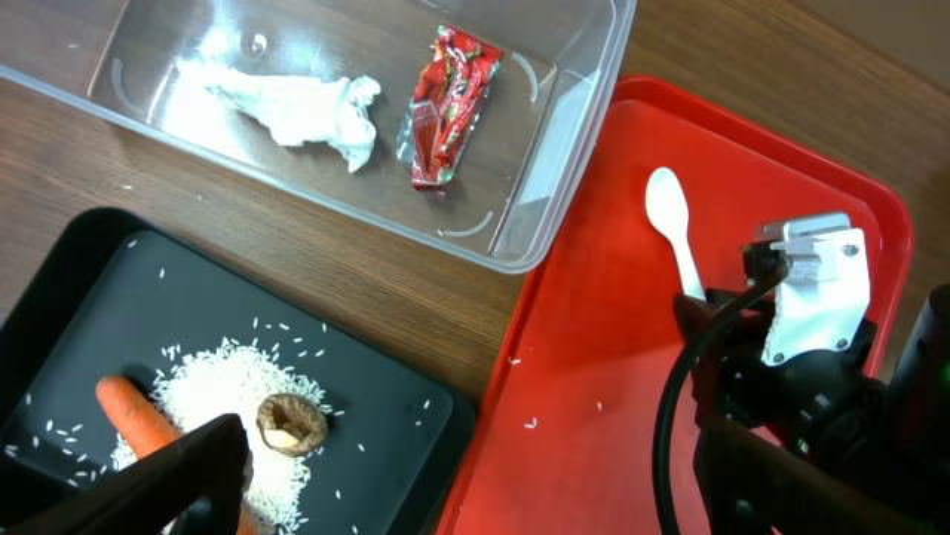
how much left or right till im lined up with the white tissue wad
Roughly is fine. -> Something like 4 in left.
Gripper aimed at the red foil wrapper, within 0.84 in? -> no
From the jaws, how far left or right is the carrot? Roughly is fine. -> 8 in left, more or less.
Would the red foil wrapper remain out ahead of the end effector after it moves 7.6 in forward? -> yes
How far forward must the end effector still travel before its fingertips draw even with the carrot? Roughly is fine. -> Still 6 in.
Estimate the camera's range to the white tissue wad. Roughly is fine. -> 12 in.
